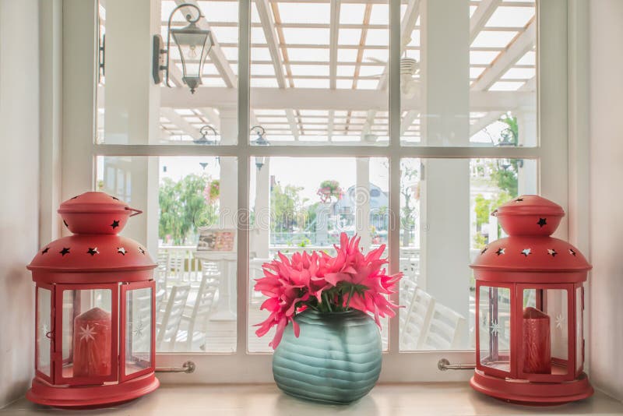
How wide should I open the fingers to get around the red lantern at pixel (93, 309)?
roughly 155 millimetres
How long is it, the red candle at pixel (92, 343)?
roughly 89 millimetres
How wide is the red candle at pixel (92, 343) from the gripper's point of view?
roughly 49 millimetres
